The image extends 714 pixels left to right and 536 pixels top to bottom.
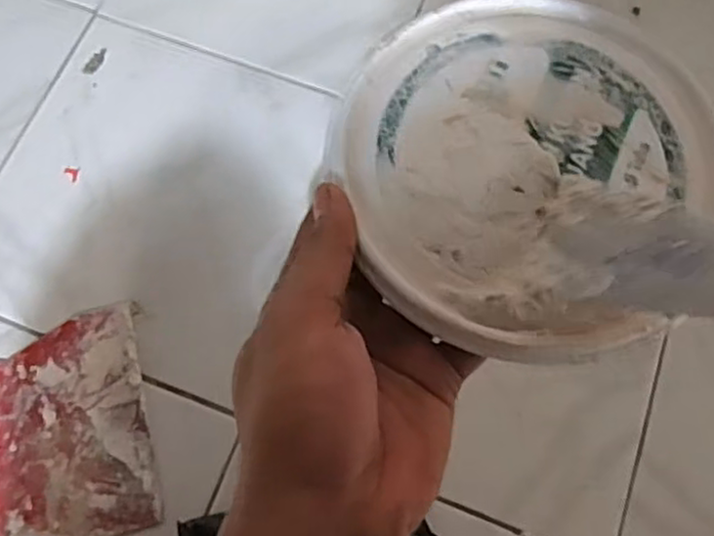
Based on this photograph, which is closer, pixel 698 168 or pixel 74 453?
pixel 698 168

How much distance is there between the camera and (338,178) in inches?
11.66

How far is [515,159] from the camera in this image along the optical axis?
282 millimetres

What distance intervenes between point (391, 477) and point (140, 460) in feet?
1.19

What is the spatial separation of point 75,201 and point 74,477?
23.3 centimetres

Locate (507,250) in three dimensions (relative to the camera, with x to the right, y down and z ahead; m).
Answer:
(0.062, -0.007, 0.282)

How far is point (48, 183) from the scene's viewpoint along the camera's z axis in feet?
2.03

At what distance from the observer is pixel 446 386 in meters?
0.29

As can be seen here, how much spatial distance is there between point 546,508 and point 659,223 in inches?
14.56

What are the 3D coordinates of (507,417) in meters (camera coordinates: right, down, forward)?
(0.123, 0.120, 0.571)

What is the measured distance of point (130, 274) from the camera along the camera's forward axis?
23.97 inches

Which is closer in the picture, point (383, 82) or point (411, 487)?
point (411, 487)

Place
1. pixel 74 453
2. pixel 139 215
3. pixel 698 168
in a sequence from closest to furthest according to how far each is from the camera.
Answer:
pixel 698 168 < pixel 74 453 < pixel 139 215

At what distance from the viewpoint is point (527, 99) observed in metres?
0.31

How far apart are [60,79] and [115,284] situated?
21.2 cm

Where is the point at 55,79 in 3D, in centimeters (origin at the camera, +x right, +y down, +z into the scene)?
(-29.1, -18.1, 64.7)

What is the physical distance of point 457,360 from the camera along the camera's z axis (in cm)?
28.7

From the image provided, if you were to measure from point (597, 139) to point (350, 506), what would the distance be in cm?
18.6

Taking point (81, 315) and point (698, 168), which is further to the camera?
point (81, 315)

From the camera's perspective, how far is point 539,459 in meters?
0.57

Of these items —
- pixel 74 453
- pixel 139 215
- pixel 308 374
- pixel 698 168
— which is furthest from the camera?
pixel 139 215

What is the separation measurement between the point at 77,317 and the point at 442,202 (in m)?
0.41

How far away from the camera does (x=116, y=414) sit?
22.22 inches
